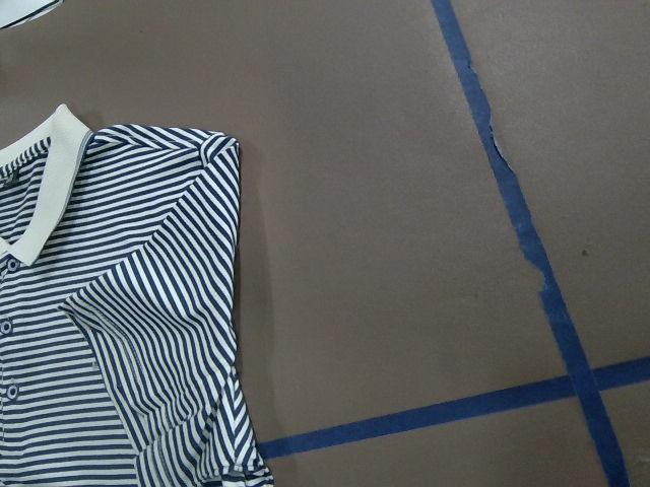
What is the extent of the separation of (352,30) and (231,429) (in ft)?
0.838

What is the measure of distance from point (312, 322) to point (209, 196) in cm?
10.7

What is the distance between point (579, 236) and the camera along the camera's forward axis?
9.05 inches

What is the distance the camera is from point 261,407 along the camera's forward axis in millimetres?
282

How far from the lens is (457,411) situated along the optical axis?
238 mm

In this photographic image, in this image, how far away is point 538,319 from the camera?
231 mm

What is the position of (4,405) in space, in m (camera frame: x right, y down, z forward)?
(-0.245, 0.125, 0.356)

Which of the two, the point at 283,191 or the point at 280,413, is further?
the point at 283,191

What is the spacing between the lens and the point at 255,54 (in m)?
0.327

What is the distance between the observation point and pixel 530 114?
248mm

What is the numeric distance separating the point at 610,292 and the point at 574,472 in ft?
0.277

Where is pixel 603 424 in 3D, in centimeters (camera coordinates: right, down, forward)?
(12.6, 8.3, 21.3)

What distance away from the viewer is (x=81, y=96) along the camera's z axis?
39.0 centimetres

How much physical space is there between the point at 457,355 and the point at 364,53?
18.9 cm

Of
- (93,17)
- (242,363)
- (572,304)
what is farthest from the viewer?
(93,17)

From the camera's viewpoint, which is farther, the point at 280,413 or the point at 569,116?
the point at 280,413

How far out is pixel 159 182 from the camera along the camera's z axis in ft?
1.106

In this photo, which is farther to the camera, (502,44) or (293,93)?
(293,93)

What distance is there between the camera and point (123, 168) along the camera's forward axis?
35.4cm

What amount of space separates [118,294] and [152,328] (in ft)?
0.104

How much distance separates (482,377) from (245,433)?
13.8cm

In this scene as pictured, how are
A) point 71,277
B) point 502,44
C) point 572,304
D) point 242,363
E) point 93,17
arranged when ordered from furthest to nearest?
1. point 93,17
2. point 71,277
3. point 242,363
4. point 502,44
5. point 572,304

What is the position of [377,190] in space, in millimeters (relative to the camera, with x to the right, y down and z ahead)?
(30, -30, 275)
